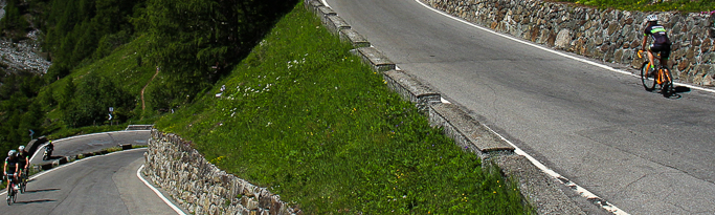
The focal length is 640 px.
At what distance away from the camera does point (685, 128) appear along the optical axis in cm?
966

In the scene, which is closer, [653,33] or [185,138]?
[653,33]

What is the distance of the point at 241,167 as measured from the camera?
13.2 metres

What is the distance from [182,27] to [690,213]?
2493 cm

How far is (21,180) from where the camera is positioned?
22045 millimetres

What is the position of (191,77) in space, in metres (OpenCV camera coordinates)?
(-7.54, -1.38, 28.87)

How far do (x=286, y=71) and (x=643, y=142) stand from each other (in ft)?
35.1

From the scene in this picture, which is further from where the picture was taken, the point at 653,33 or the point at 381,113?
the point at 653,33

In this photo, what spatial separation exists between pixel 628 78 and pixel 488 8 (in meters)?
9.48

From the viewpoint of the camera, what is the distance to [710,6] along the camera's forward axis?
46.1 feet

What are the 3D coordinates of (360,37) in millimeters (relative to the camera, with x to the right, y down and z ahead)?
(76, -1878, 17226)

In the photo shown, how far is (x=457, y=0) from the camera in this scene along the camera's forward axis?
86.4 feet

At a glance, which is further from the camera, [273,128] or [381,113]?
[273,128]

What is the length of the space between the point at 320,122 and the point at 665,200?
22.1 ft

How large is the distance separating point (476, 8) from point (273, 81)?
9.90m

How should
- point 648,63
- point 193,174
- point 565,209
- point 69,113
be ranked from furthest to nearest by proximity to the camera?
1. point 69,113
2. point 193,174
3. point 648,63
4. point 565,209

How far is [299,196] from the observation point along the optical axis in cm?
986

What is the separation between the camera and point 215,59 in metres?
28.9

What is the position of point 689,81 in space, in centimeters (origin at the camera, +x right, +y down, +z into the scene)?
(687, -54, 1359)

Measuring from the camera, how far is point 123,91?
2809 inches

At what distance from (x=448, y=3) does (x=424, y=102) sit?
18.1 meters

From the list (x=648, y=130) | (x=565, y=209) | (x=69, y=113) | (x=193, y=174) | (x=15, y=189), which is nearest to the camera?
(x=565, y=209)

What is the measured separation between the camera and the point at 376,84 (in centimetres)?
1277
